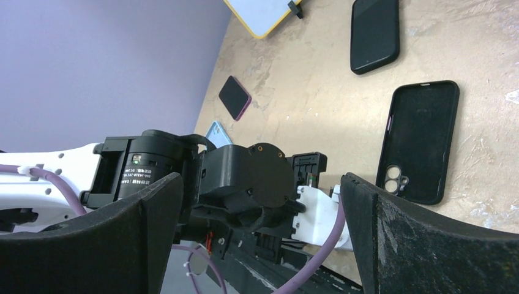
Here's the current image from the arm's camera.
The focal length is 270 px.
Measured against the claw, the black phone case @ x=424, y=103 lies right.
